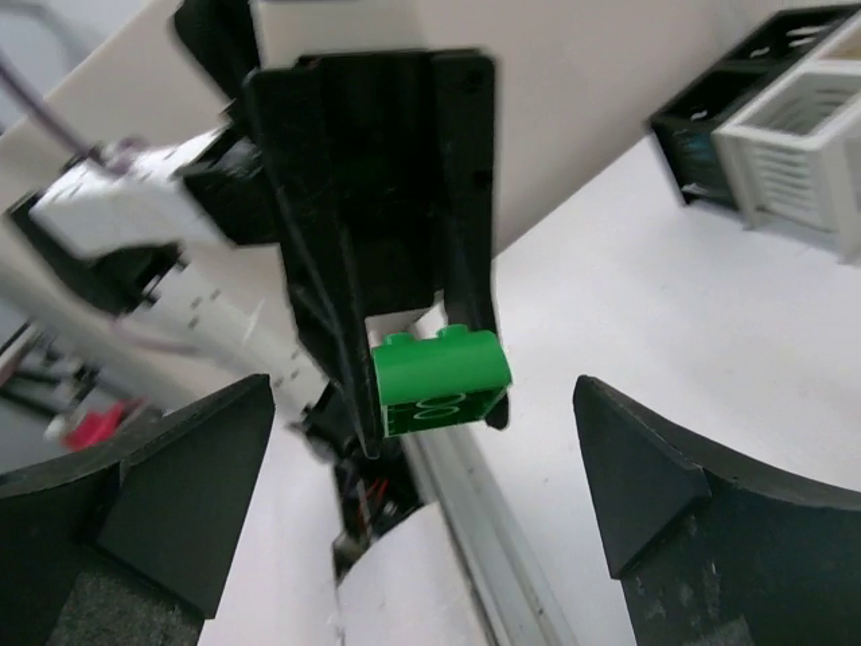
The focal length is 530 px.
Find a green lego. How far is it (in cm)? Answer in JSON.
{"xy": [447, 380], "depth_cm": 14.6}
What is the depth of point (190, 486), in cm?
10.1
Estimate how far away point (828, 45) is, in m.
0.481
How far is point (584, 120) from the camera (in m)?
0.837
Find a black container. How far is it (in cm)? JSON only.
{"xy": [682, 127], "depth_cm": 54.3}
